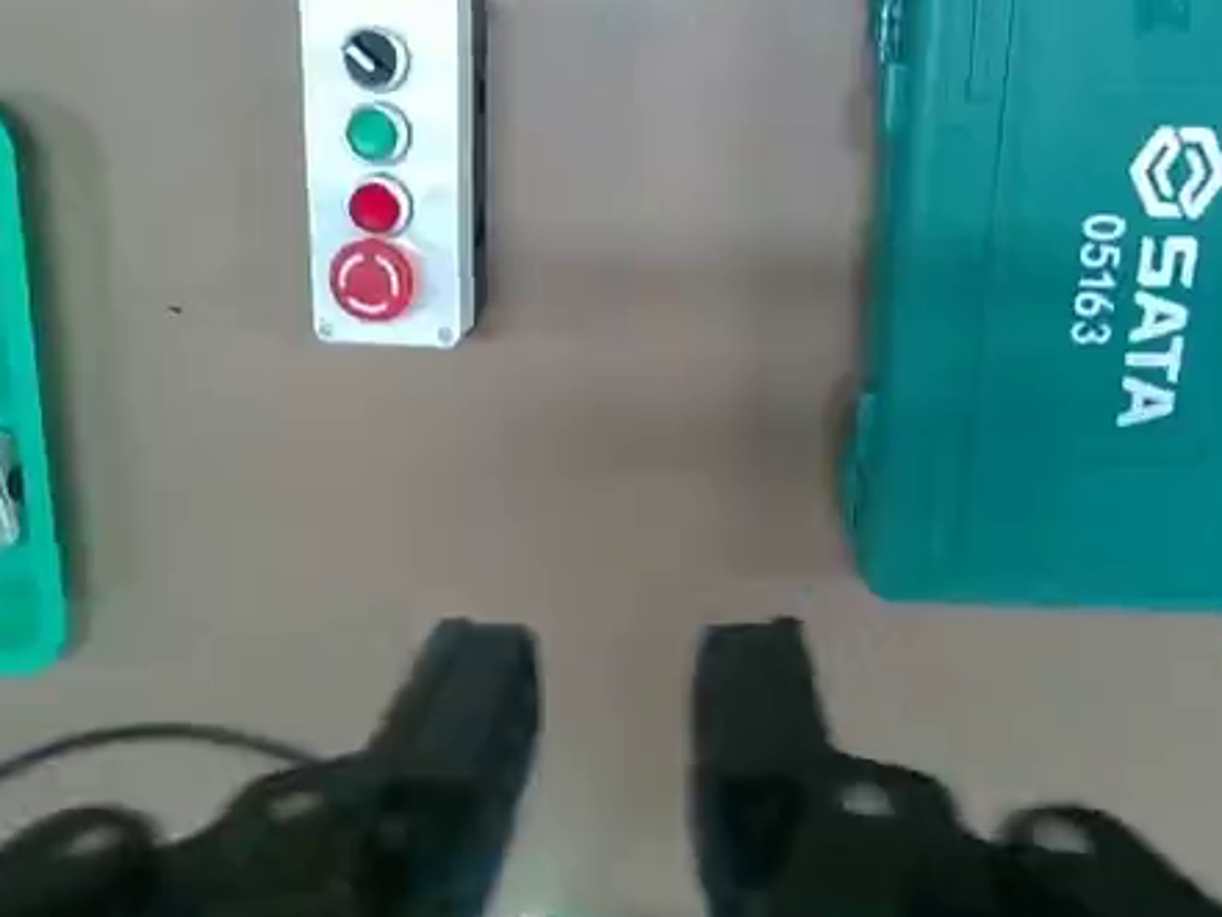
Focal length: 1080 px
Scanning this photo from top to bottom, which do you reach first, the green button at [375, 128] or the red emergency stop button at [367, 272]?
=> the green button
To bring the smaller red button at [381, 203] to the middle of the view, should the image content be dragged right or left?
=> right
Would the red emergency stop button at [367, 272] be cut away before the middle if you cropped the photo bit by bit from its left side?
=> yes
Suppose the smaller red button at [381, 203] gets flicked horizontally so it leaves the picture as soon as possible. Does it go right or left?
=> left
